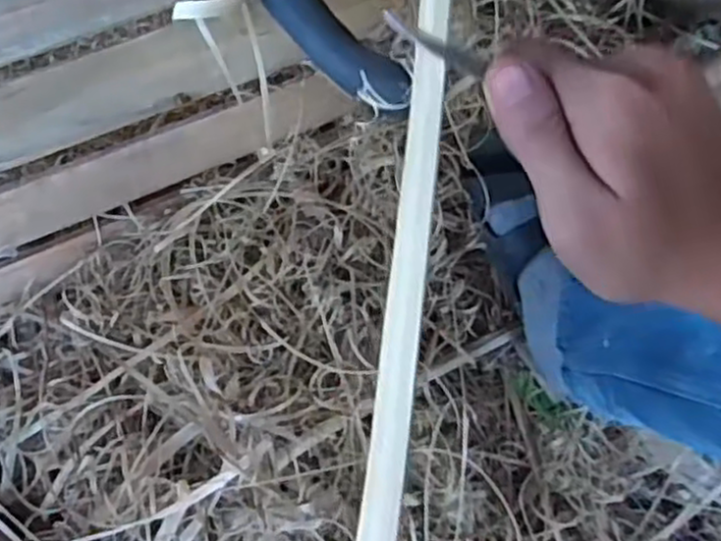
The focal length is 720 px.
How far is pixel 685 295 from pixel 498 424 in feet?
1.659

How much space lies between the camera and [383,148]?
0.696m

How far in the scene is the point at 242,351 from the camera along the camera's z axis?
66.2cm

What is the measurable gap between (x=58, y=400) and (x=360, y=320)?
11.99 inches

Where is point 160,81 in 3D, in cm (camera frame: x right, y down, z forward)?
(-16.0, -15.0, 54.3)

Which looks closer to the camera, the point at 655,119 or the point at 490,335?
the point at 655,119

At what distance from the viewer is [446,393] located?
0.703 metres

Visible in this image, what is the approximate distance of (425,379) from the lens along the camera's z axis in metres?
0.704

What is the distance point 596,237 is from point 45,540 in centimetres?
60.8

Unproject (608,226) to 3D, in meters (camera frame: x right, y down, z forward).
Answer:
(0.080, -0.016, 0.254)

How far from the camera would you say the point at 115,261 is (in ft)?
2.297

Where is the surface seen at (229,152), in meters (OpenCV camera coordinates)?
(-0.131, -0.116, 0.683)

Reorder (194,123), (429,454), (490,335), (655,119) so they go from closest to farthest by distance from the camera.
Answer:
(655,119)
(194,123)
(429,454)
(490,335)

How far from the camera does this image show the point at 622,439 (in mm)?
754

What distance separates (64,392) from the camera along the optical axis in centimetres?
69.3

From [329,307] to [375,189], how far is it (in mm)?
126

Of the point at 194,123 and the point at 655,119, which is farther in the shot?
the point at 194,123

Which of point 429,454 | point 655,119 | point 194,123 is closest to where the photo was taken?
point 655,119

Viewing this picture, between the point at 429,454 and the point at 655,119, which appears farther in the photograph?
the point at 429,454

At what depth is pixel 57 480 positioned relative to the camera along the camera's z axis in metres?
0.666

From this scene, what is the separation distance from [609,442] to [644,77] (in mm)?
564

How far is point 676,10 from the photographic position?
0.943 metres

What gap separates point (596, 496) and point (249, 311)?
0.359 meters
